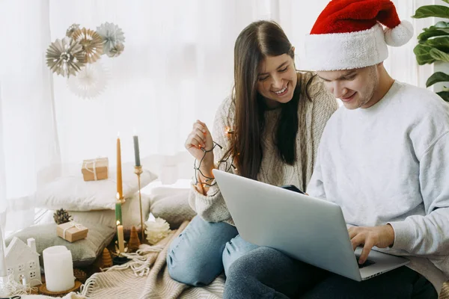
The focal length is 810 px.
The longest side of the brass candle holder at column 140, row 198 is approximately 0.25 meters.
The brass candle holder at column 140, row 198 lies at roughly 2.69 meters from the camera.
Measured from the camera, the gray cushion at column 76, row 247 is 2.49 meters away.
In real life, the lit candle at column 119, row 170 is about 0.20 meters long.
